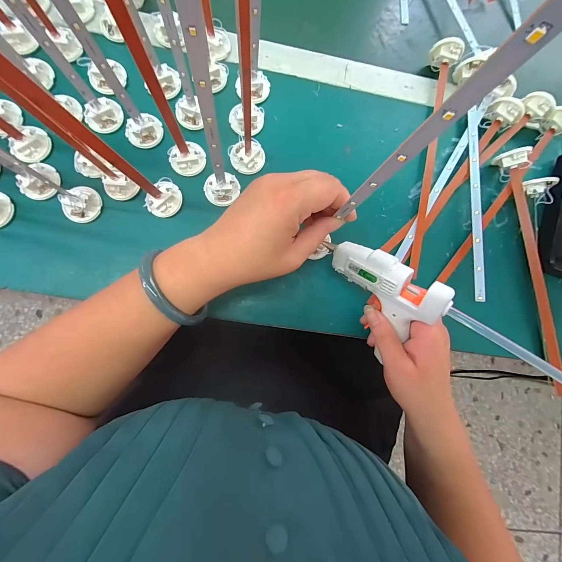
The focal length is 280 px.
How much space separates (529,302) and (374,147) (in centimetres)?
26.3

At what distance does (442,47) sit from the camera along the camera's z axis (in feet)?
1.123

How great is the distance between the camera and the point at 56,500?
0.137 meters

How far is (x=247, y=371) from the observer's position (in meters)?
0.410

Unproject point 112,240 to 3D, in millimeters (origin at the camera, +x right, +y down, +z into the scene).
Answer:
(-187, -45, 316)

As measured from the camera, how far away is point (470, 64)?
0.342 m

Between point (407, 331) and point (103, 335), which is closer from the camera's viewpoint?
point (103, 335)

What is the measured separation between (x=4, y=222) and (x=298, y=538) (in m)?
0.386

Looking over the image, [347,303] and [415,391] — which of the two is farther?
[347,303]

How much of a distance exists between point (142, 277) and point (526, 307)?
42.4cm

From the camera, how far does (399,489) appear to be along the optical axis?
0.208 meters

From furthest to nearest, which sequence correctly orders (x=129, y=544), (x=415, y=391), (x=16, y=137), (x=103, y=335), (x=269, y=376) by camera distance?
(x=269, y=376)
(x=16, y=137)
(x=415, y=391)
(x=103, y=335)
(x=129, y=544)

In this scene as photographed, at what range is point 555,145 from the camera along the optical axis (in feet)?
1.197

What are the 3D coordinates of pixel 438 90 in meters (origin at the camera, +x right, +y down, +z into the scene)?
(0.194, -0.235, 0.351)

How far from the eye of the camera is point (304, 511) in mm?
166

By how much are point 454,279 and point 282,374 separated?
0.283m

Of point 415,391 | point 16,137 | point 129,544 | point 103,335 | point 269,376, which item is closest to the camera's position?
point 129,544

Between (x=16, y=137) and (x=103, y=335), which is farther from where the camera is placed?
(x=16, y=137)

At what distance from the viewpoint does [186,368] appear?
0.383 m

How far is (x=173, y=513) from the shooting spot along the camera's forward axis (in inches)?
5.57

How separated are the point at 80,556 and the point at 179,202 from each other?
0.281m

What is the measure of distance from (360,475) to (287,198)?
7.88 inches

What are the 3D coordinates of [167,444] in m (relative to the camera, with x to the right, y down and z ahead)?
(-0.069, 0.099, 0.173)
